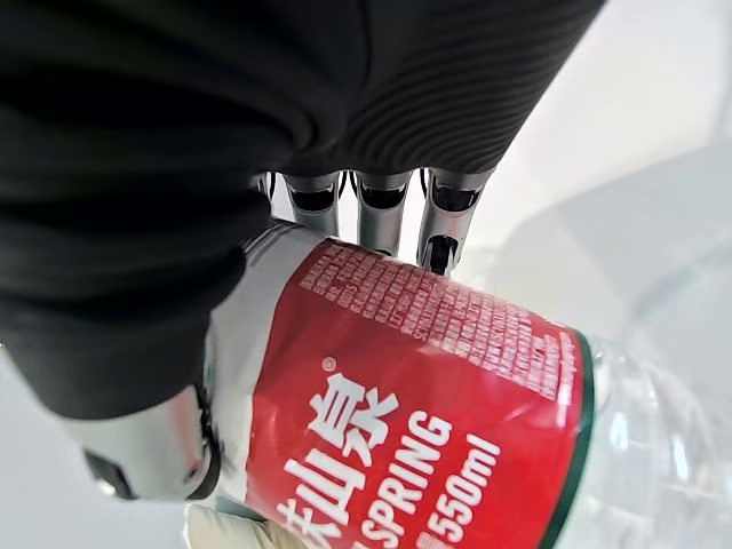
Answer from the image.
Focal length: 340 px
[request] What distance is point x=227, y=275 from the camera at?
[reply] About 2.4in.
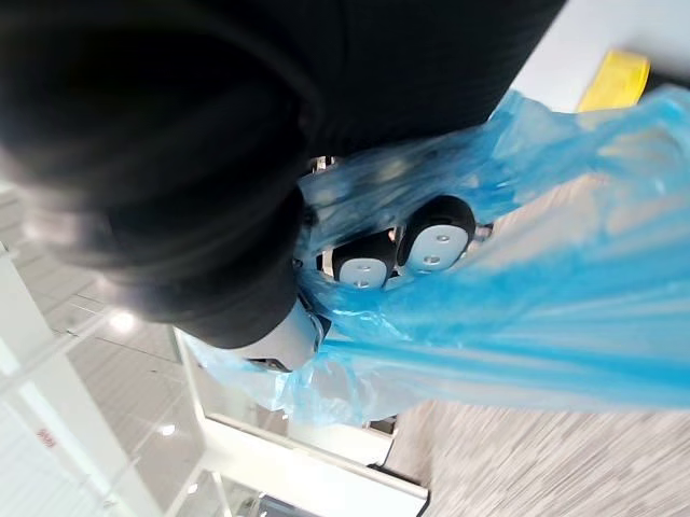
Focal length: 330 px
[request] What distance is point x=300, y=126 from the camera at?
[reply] About 2.3in.
